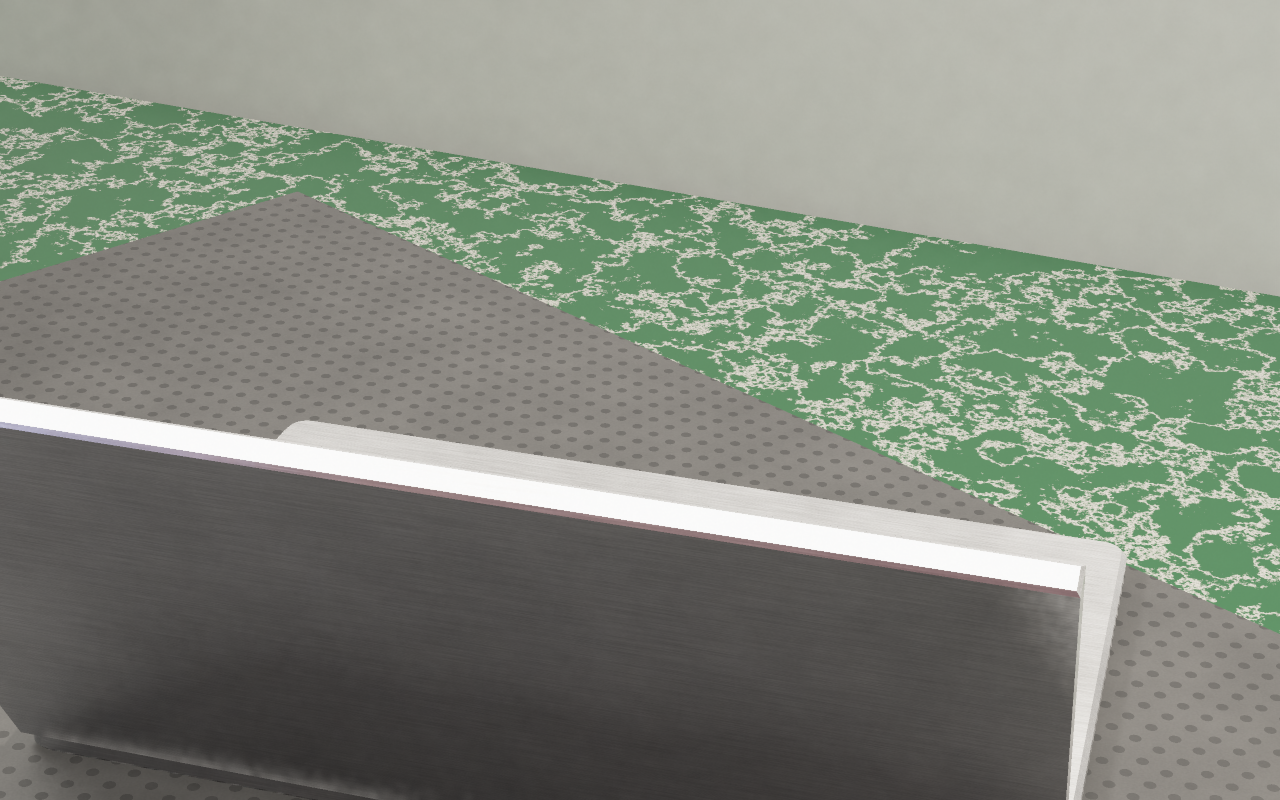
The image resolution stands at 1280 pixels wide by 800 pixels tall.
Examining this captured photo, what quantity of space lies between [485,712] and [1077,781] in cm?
19.4

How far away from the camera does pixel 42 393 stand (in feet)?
3.19

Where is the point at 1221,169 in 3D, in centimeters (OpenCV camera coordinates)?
(71.7, -28.4, 301.2)

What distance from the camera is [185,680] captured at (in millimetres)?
679

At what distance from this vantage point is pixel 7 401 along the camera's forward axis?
574mm

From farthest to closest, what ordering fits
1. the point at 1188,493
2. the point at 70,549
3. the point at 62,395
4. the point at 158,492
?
the point at 1188,493
the point at 62,395
the point at 70,549
the point at 158,492

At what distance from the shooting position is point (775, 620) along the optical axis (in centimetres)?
55.8

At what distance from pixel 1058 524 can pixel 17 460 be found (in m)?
2.01

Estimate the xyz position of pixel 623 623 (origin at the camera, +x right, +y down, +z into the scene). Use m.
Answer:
(-0.004, 0.053, 0.579)

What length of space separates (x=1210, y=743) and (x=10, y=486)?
0.39 m

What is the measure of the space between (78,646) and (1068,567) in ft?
0.97

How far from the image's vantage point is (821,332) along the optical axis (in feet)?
9.57

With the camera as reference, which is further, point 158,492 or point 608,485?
point 608,485

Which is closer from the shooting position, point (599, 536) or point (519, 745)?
point (599, 536)

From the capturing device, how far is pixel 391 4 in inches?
132.31

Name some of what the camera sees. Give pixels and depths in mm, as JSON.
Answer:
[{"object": "laptop", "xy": [525, 624], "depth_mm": 593}]

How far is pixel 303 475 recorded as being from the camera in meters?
0.55

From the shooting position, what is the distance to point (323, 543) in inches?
22.92
